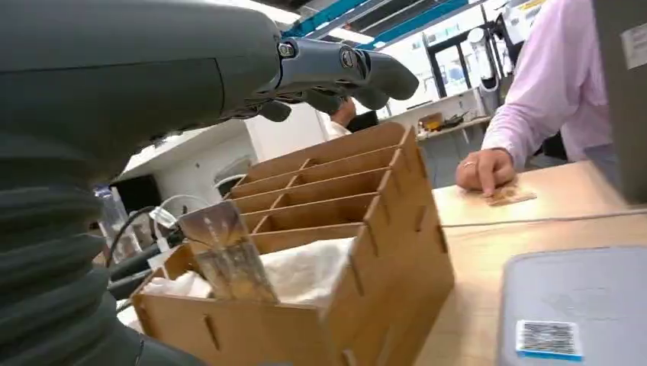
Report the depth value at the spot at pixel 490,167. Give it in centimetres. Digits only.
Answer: 51.3
